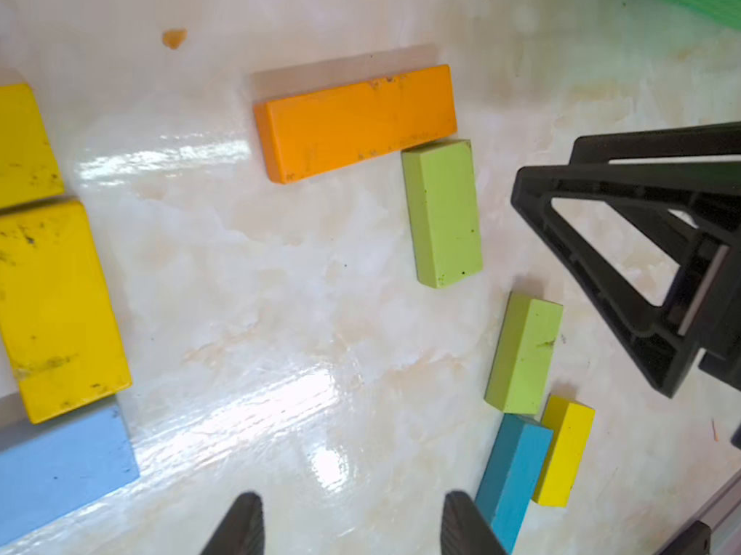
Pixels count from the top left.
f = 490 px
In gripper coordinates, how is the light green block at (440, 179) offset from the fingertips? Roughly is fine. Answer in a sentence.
Along the gripper's own axes, the light green block at (440, 179) is offset from the fingertips by 4 centimetres right, 1 centimetre up and 14 centimetres forward.
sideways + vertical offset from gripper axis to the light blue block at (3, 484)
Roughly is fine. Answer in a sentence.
It's 11 centimetres left and 4 centimetres down in the gripper's frame.
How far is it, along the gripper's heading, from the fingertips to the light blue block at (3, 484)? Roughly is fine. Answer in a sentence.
Along where the gripper points, the separation between its tips and the light blue block at (3, 484) is 4 centimetres.
